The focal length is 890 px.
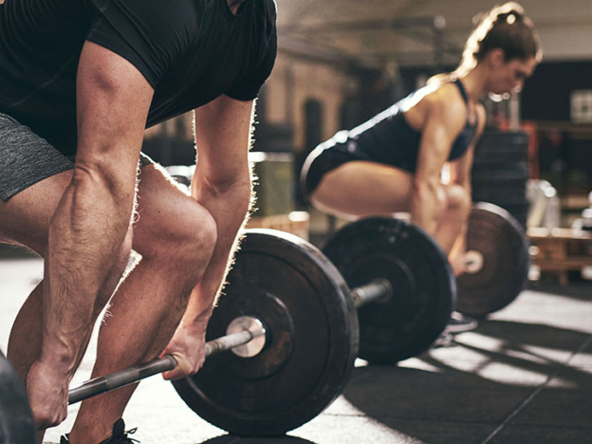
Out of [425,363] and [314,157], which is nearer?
[425,363]

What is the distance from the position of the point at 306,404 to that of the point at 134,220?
591mm

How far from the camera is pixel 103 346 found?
53.8 inches

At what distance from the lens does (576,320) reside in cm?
362

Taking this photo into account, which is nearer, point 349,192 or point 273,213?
point 349,192

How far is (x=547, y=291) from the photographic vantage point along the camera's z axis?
4.60 meters

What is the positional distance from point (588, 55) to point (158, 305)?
48.5ft

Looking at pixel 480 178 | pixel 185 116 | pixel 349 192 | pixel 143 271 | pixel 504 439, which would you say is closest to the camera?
pixel 143 271

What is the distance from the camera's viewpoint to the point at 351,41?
15.9 meters

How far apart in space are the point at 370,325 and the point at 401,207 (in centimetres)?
60

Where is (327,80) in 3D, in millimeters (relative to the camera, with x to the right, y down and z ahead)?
(558, -2506, 15771)

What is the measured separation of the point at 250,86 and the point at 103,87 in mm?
427

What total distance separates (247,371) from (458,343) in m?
1.38

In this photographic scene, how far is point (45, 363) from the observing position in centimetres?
109

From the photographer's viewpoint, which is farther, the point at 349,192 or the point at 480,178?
the point at 480,178

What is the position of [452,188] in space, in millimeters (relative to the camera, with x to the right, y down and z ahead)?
(537, -116, 3112)

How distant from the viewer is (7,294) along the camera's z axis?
4383 mm

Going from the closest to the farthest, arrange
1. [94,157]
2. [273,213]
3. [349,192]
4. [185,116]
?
[94,157], [349,192], [273,213], [185,116]

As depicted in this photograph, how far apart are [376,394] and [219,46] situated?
122 cm

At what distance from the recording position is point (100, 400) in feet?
4.58

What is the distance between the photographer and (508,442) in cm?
179

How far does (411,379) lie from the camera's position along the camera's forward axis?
2429 millimetres

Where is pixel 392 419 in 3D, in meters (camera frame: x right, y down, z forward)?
(0.21, 0.44, 1.99)
